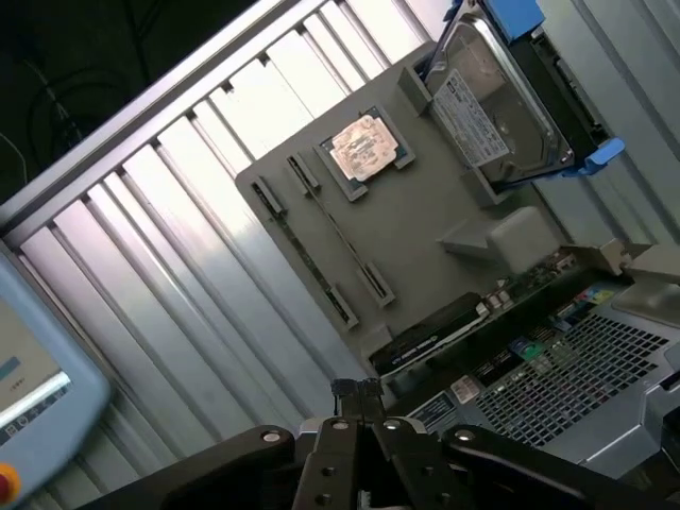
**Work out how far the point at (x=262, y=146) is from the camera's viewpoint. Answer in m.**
0.360 m

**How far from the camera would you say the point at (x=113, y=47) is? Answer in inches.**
44.8 in

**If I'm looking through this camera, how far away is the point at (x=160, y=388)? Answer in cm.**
37.7 cm

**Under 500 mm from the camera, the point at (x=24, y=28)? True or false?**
false

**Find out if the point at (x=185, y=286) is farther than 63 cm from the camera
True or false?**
false

